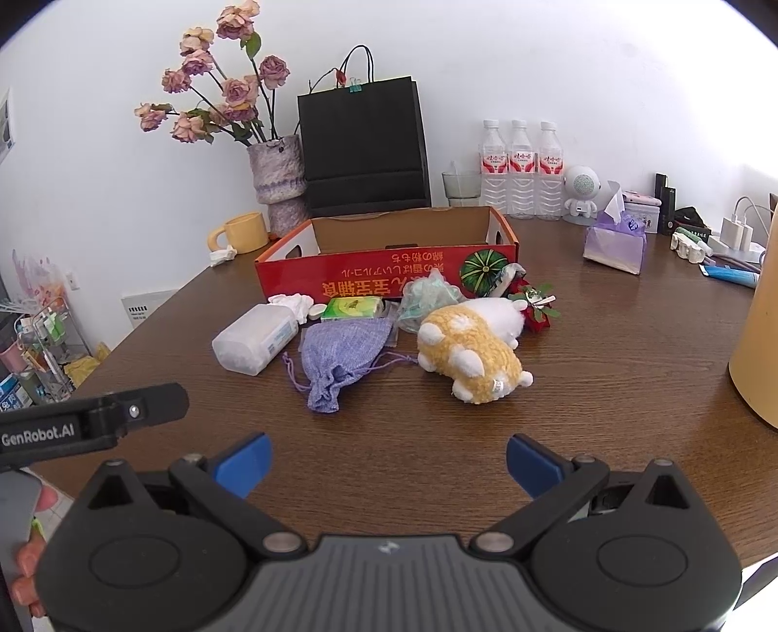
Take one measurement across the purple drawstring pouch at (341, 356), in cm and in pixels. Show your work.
True span: about 12.0 cm
Edge pixels: (295, 386), (392, 325)
Span in pixels = sqrt((392 - 295)^2 + (386 - 325)^2) = 115 px
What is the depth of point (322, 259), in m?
0.426
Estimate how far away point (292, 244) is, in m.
0.547
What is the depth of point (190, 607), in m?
0.036
